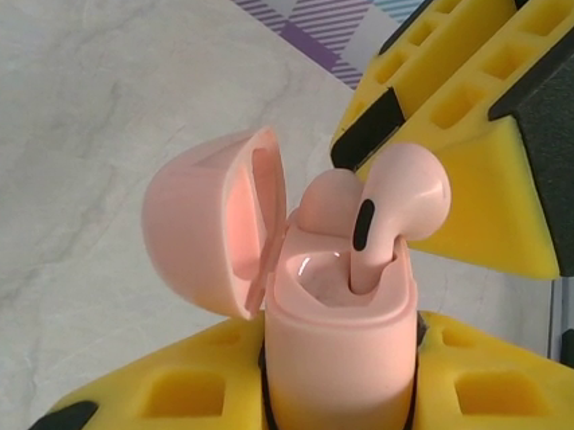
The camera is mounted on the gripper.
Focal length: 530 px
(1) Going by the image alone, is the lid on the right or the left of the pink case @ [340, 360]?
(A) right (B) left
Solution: (B) left
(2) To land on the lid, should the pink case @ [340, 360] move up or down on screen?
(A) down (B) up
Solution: (B) up
